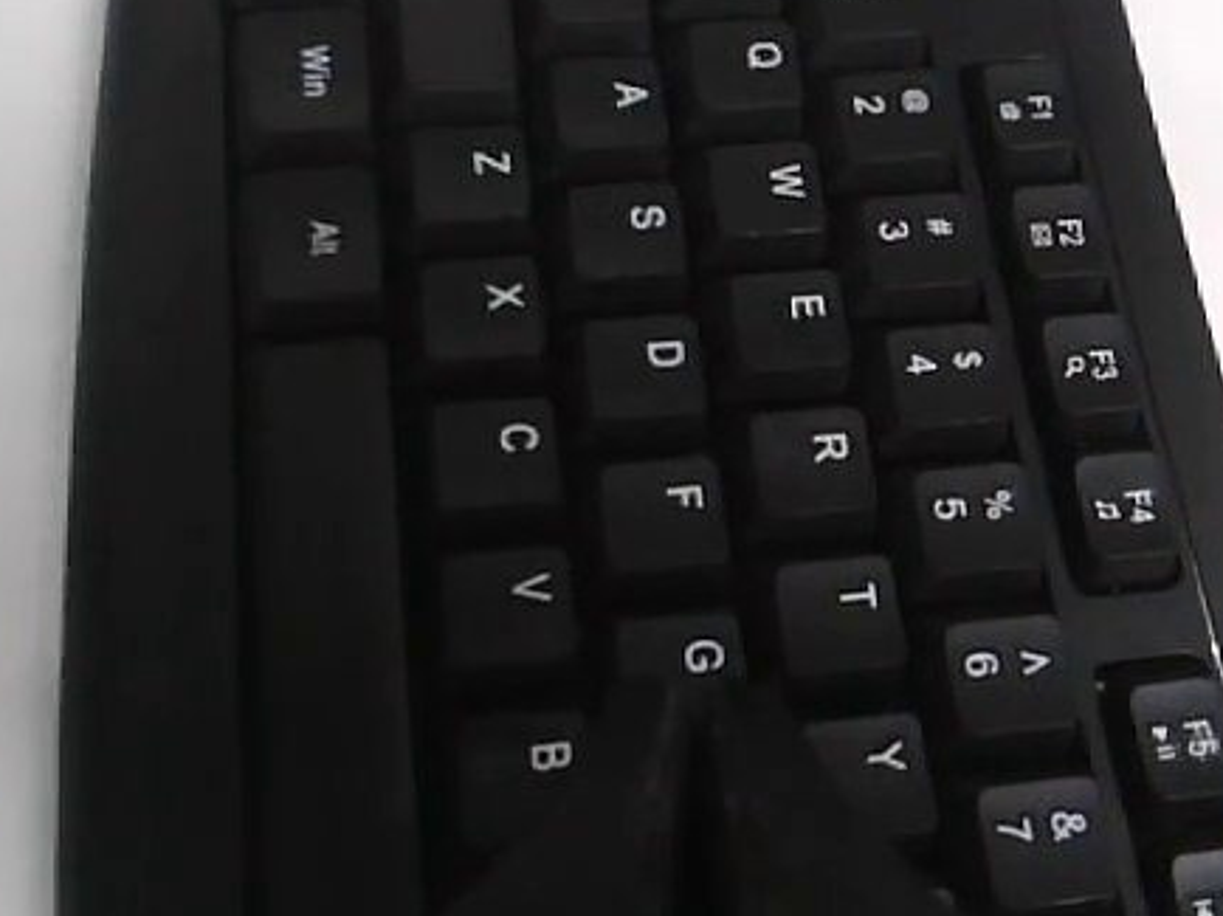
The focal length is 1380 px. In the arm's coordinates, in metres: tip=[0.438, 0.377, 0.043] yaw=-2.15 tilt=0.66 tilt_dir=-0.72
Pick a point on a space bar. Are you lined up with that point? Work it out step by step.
Space bar: pixel (336, 861)
Spot straight below the gripper: (650, 862)
Offset right in the image: about -0.033 m
Offset up in the image: about 0.000 m
Image right, in the arm's axes = (cos(yaw), sin(yaw)) = (cos(-2.15), sin(-2.15)) = (-0.547, -0.837)
Image up, in the arm's axes = (-sin(yaw), cos(yaw)) = (0.837, -0.547)
Move = offset right * image right + offset up * image up = -0.033 * (-0.547, -0.837) + 0.000 * (0.837, -0.547) = (0.018, 0.028) m
Target = tip + move = (0.438, 0.377) + (0.018, 0.028) = (0.456, 0.405) m
Distance to move = sqrt(0.018^2 + 0.028^2) = 0.033 m
Lined up (within 0.02 m)? 0.033 >= 0.02, so no
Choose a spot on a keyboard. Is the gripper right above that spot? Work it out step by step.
Keyboard: pixel (638, 266)
Spot straight below the gripper: (650, 862)
Offset right in the image: about -0.002 m
Offset up in the image: about 0.071 m
Image right, in the arm's axes = (cos(yaw), sin(yaw)) = (cos(-2.15), sin(-2.15)) = (-0.547, -0.837)
Image up, in the arm's axes = (-sin(yaw), cos(yaw)) = (0.837, -0.547)
Move = offset right * image right + offset up * image up = -0.002 * (-0.547, -0.837) + 0.071 * (0.837, -0.547) = (0.061, -0.037) m
Target = tip + move = (0.438, 0.377) + (0.061, -0.037) = (0.499, 0.340) m
Distance to move = sqrt(0.061^2 + (-0.037)^2) = 0.071 m
Lined up (within 0.02 m)? 0.071 >= 0.02, so no
